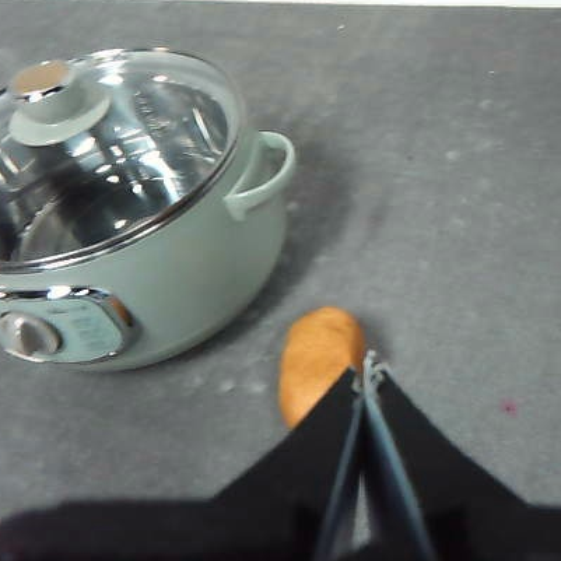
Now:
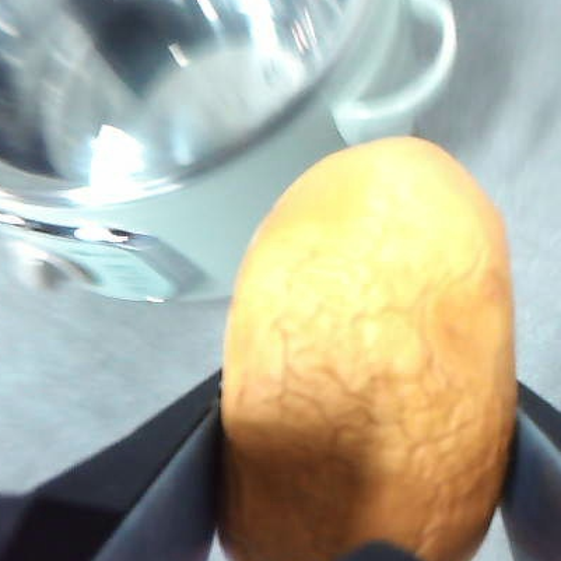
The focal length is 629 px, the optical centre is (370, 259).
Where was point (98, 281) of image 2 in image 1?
[67, 343]
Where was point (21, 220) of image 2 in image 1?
[7, 293]
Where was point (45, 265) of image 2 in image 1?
[27, 330]
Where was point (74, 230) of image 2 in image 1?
[47, 292]
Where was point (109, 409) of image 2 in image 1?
[67, 469]
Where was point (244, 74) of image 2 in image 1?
hidden
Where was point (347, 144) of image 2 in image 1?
[235, 220]
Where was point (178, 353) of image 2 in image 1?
[122, 417]
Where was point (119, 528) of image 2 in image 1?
on the gripper
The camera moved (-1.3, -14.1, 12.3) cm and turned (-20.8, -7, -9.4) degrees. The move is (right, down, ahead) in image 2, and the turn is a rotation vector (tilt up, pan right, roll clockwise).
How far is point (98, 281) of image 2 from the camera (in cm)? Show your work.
Same point in image 1: (67, 343)
Lens distortion: small
With the camera's turn undone = (67, 343) rotated by (20.8, 7, 9.4) degrees = (159, 70)
Parallax in y = 70 - 281 = -211 px
Pixels from centre = 70 - 259 = -189 px
Depth = (focal length × move down - pixels from centre × move ahead) / parallax = (629 × (-14.1) - (-189) × 12.3) / (-211) = (-8868.9 - (-2324.7)) / (-211) = -6544.2 / (-211) = 31.0 cm
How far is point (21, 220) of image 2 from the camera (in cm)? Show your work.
Same point in image 1: (7, 293)
Lens distortion: small
With the camera's turn undone = (7, 293) rotated by (20.8, 7, 9.4) degrees = (103, 9)
Parallax in y = 9 - 220 = -211 px
Pixels from centre = 9 - 259 = -250 px
Depth = (focal length × move down - pixels from centre × move ahead) / parallax = (629 × (-14.1) - (-250) × 12.3) / (-211) = (-8868.9 - (-3075)) / (-211) = -5793.9 / (-211) = 27.5 cm
